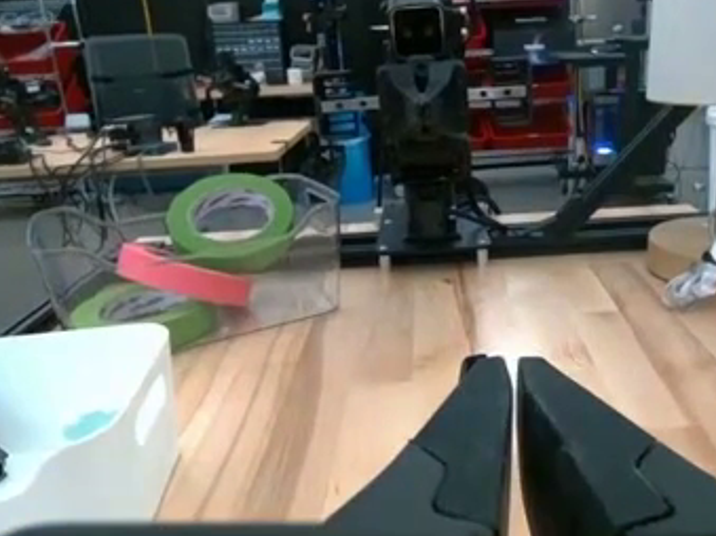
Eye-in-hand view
Prompt: Where along the depth axis is the spot at (550, 283), counting from the camera?
Response: It's roughly 66.4 cm from the lens.

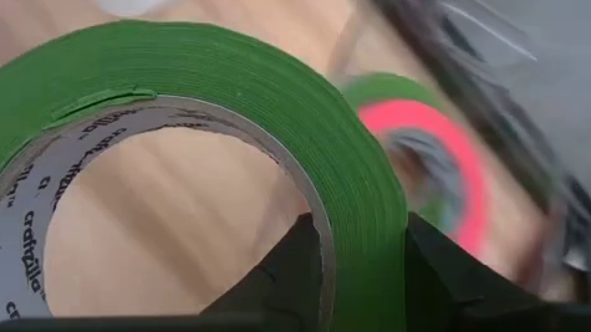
Prompt: Where along the depth axis is the spot at (228, 301), counting from the camera?
Response: It's roughly 6.2 cm from the lens.

